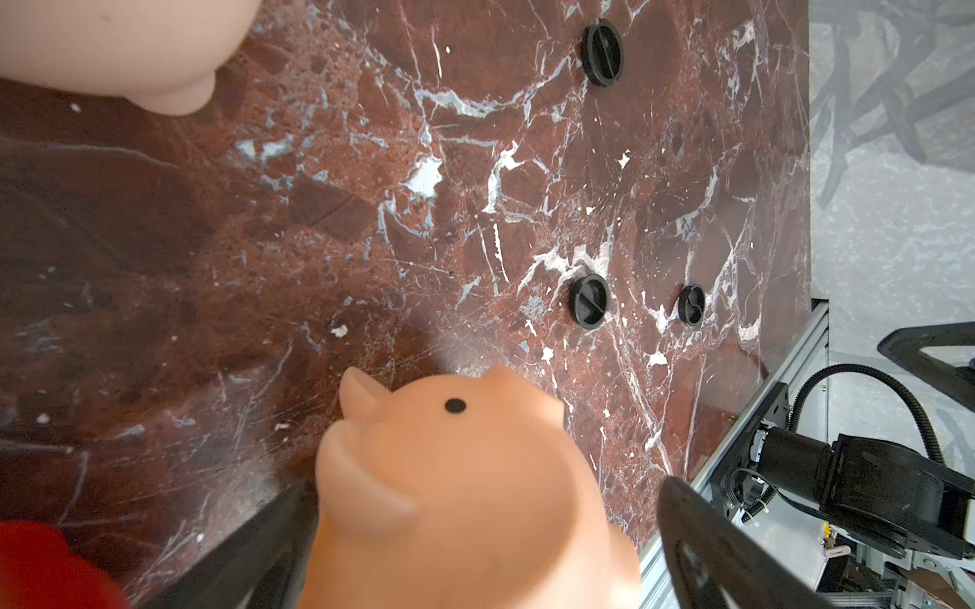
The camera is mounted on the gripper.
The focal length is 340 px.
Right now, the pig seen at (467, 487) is 10 millimetres from the gripper tips.
